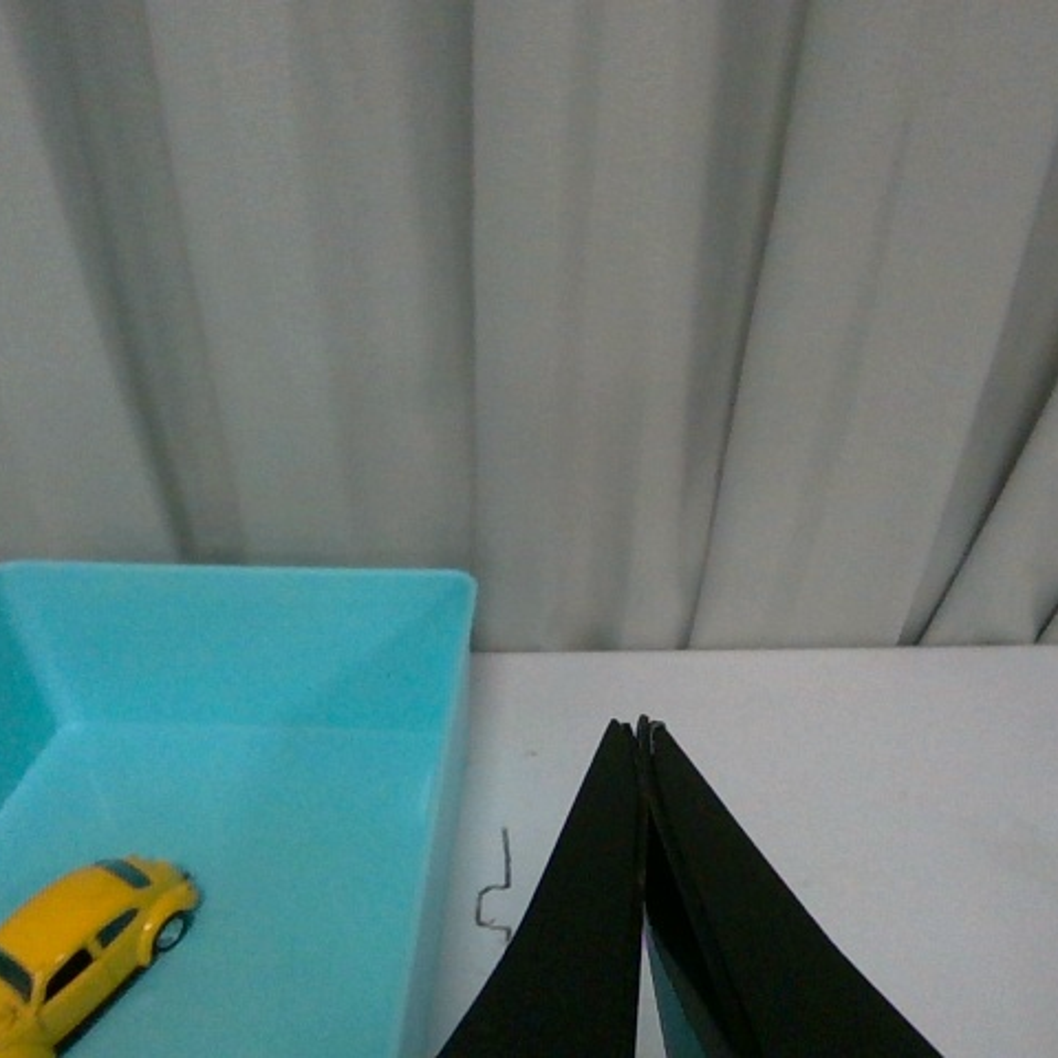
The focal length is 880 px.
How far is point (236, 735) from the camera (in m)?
0.467
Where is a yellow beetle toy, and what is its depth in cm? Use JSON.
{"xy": [56, 959], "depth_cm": 31.6}
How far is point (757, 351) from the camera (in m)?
0.409
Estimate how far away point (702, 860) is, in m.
0.075
